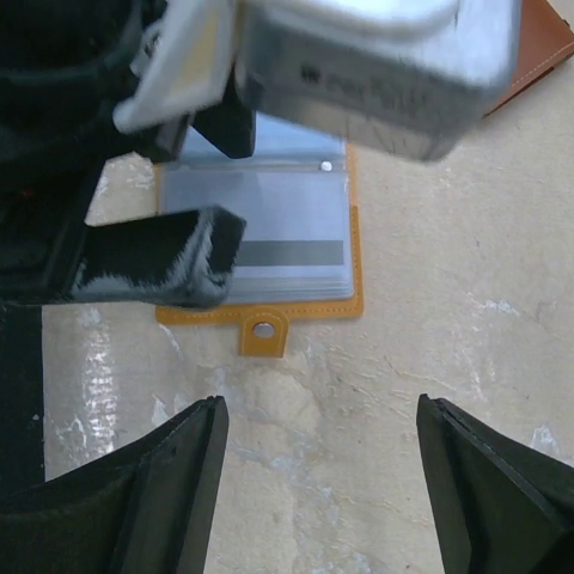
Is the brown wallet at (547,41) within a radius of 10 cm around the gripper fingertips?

nope

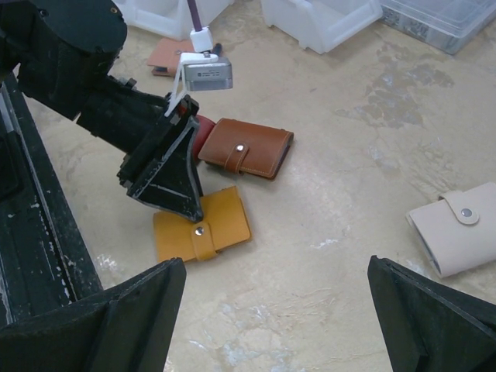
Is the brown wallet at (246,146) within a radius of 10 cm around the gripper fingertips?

nope

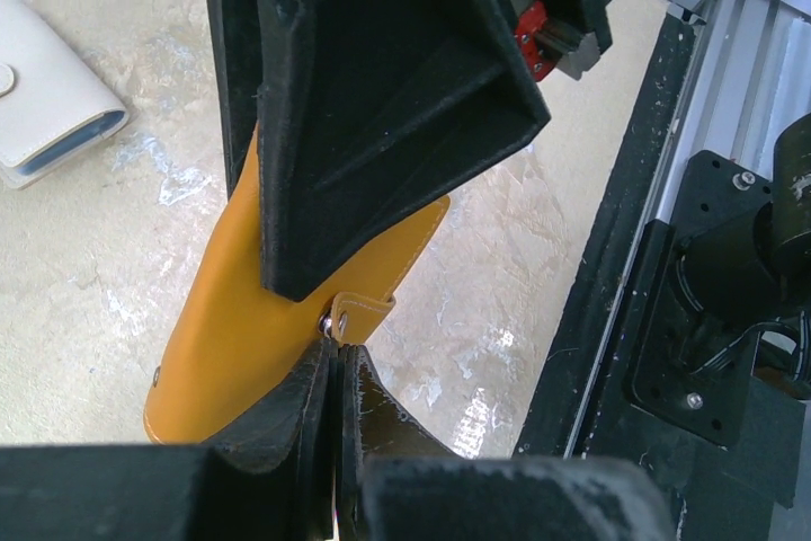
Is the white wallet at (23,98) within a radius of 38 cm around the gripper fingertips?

yep

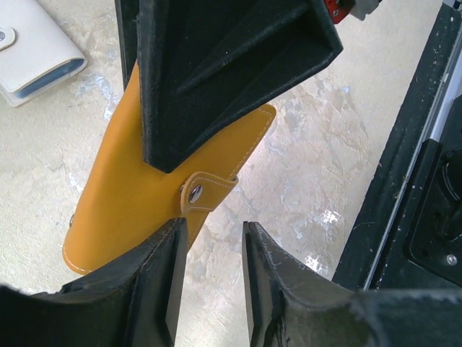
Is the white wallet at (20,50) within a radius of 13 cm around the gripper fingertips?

nope

